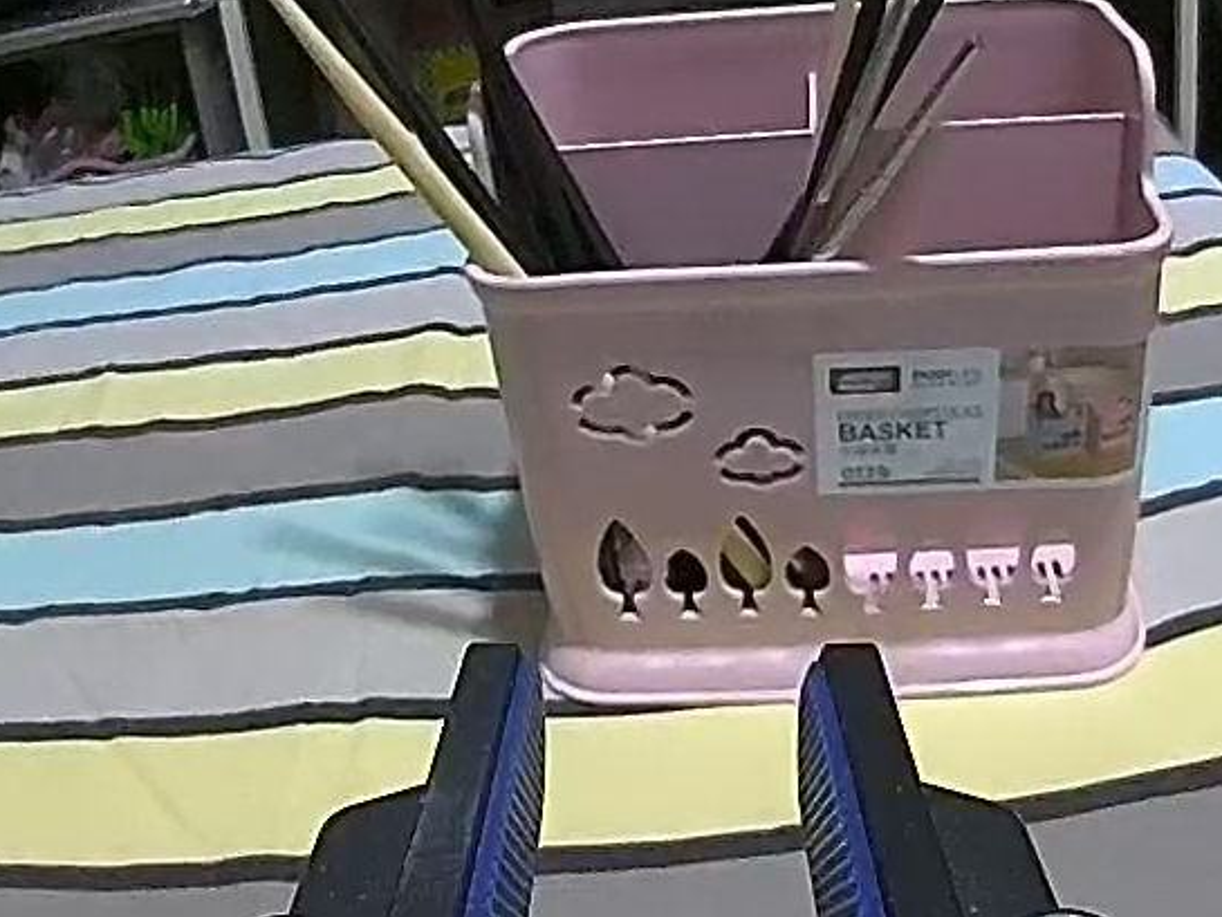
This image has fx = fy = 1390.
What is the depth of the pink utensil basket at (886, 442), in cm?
29.2
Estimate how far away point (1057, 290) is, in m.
0.27
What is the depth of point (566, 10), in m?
1.69
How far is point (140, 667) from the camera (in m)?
0.35
